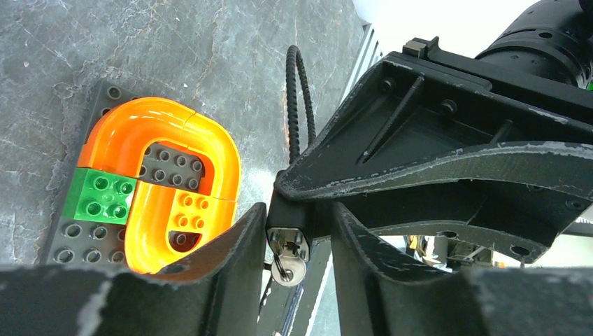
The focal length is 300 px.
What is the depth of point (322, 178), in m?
0.126
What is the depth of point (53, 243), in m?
0.185
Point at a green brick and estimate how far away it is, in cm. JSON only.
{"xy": [99, 197], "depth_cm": 18.8}
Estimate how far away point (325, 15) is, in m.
0.476
